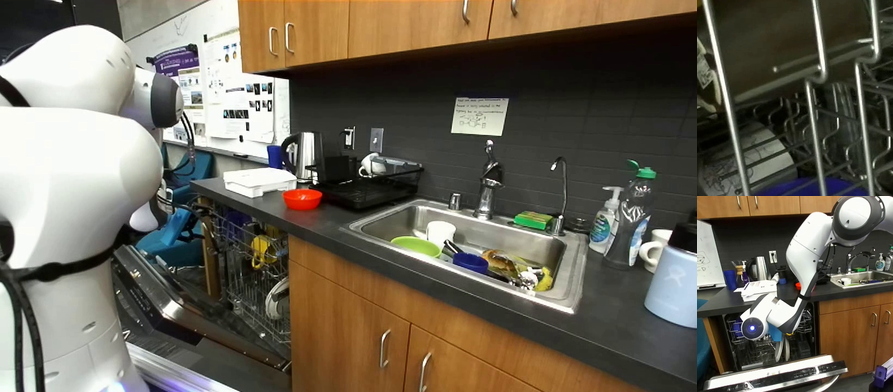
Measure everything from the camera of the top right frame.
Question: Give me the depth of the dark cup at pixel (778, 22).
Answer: 29.0 cm.

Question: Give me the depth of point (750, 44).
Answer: 28.2 cm.

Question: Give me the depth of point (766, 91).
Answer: 25.5 cm.

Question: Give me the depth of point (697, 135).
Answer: 67.9 cm.

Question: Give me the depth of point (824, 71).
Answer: 26.0 cm.

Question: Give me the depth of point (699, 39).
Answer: 28.1 cm.

